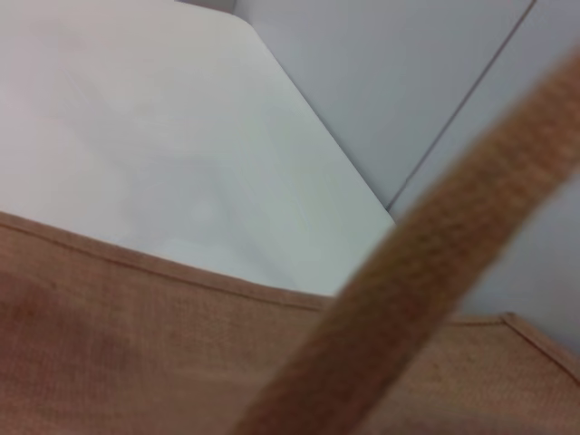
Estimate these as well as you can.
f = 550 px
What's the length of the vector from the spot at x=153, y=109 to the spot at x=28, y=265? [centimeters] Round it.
20 cm

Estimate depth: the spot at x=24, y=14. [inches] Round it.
19 in

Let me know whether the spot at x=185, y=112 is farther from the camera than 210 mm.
yep

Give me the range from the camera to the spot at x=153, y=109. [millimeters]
457 mm

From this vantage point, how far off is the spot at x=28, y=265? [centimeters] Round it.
29 cm

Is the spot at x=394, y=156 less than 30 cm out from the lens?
nope

